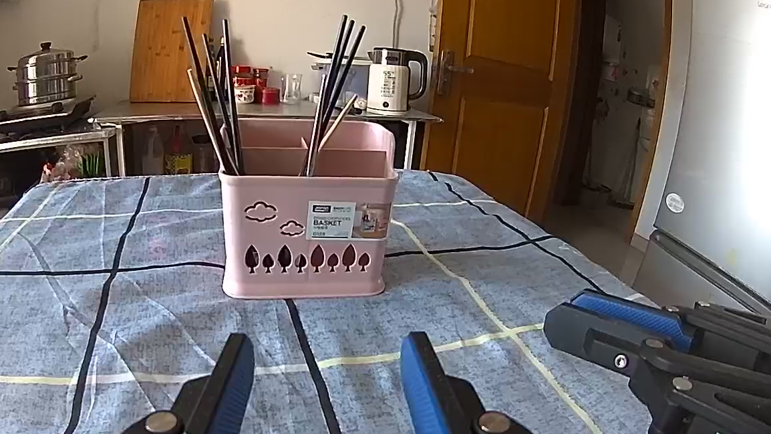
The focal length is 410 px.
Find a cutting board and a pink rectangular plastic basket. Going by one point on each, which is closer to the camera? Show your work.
Cutting board: at (158, 62), depth ~ 141.1 cm
Pink rectangular plastic basket: at (272, 258), depth ~ 34.4 cm
Depths: 34.4 < 141.1
Closer: pink rectangular plastic basket
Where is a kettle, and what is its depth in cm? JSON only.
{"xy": [388, 74], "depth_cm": 130.5}
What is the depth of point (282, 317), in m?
0.322
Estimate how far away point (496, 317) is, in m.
0.336
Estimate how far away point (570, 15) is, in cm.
146.5
